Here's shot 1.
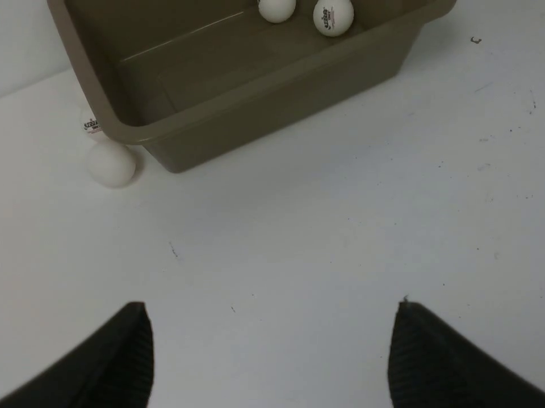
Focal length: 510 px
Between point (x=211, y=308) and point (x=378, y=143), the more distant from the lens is point (x=378, y=143).
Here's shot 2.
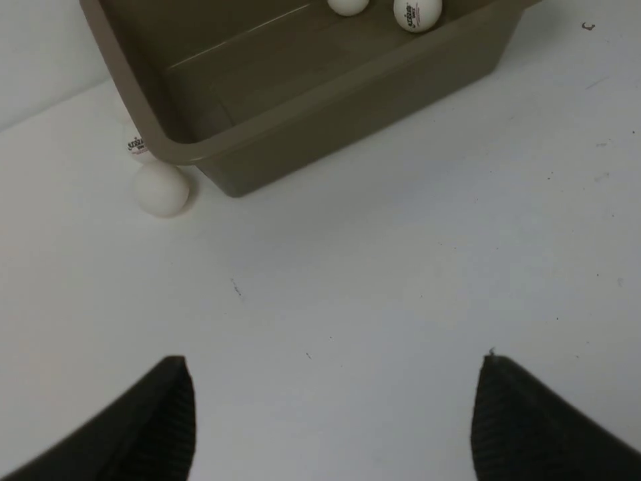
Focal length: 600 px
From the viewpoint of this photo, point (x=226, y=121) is 0.492 meters away.
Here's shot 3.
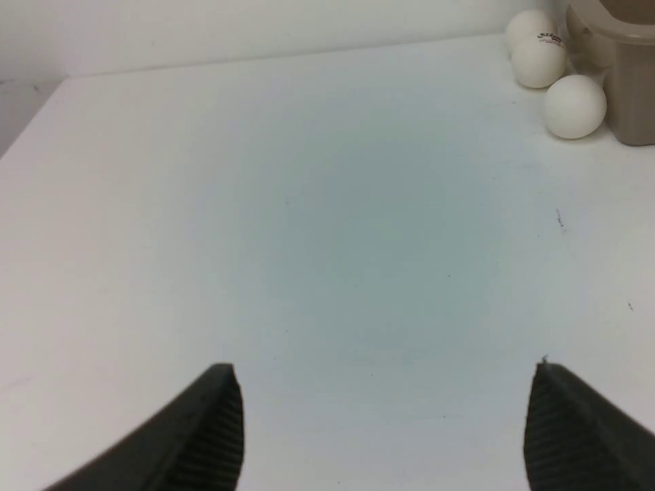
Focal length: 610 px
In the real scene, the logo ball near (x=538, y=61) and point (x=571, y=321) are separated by 0.231 meters, point to point.
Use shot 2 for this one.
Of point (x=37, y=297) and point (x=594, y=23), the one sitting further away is point (x=594, y=23).
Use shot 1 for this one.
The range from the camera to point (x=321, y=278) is 0.402 meters.
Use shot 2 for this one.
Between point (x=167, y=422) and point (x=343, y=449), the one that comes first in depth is point (x=167, y=422).
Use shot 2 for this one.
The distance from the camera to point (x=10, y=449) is 0.375 meters.
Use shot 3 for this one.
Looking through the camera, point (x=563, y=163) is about 0.407 meters away.
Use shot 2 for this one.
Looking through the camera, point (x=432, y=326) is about 0.393 meters away.
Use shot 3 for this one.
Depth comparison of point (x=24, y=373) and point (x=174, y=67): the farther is point (x=174, y=67).
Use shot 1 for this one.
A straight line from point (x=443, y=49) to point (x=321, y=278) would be 0.297 meters long.
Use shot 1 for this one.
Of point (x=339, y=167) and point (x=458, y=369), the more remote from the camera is point (x=339, y=167).
